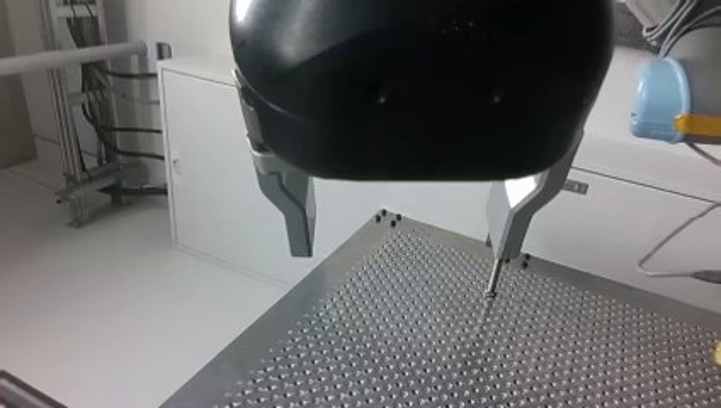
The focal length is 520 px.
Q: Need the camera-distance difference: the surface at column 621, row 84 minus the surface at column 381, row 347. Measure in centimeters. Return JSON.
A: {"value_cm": 69.2}
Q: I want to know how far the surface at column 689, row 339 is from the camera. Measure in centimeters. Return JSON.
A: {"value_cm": 73.5}
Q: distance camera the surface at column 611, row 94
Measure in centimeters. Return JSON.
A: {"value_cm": 135.5}
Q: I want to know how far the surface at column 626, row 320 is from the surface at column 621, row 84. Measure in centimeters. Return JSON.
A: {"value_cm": 81.2}
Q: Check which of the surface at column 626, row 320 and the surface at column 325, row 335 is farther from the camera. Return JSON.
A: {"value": "surface at column 626, row 320"}
